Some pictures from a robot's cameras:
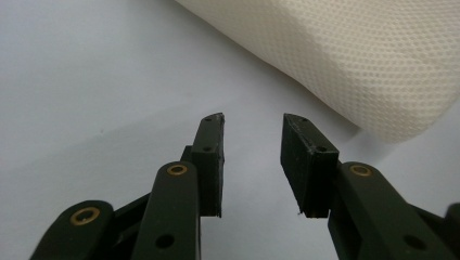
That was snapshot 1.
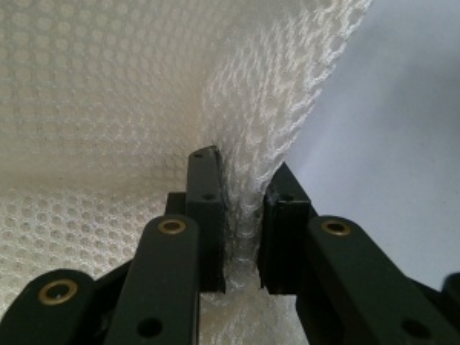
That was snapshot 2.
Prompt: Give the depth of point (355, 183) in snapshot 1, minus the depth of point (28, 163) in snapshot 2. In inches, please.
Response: -3.4 inches

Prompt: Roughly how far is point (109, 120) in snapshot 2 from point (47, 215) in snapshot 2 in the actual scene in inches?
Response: 2.3 inches

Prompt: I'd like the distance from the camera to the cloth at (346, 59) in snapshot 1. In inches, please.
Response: 5.9 inches

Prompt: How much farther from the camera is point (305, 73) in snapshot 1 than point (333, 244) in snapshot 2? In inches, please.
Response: 3.8 inches

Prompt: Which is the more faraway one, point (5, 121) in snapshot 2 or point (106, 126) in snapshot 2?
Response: point (106, 126) in snapshot 2

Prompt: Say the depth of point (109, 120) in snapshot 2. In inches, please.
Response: 6.2 inches

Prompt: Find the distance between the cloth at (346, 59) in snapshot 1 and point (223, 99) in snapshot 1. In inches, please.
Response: 3.4 inches

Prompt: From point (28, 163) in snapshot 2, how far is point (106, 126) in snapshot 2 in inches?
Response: 1.7 inches

